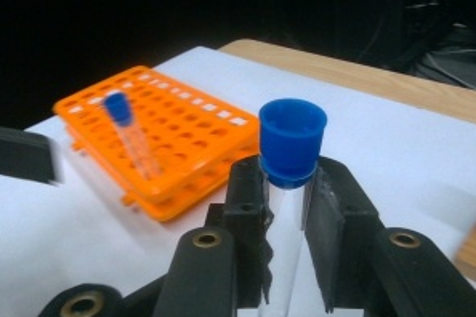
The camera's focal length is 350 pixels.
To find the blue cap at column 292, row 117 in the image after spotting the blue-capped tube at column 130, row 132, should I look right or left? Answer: right
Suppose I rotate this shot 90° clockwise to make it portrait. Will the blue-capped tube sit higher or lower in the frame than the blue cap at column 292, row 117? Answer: higher
